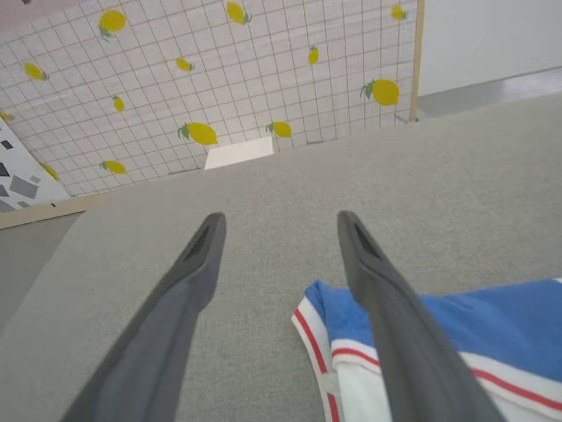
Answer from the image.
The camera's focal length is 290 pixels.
Can you tell how far the garment seen at (541, 328) is from the camera in millimeters?
192
Depth of the spot at (458, 286) from the viewer in millimeters?
229
Give me the range from the camera to the spot at (452, 265). [millimeters]
243
More than 400 mm between the camera and the spot at (45, 108)? (yes/no)
yes
Distance from the spot at (452, 265) to the garment seen at (541, 328) in millimeters?
68
how far apart the spot at (164, 91) and the spot at (72, 307)
[millimeters]
710
Estimate the camera's range to the spot at (254, 95). [millimeters]
863
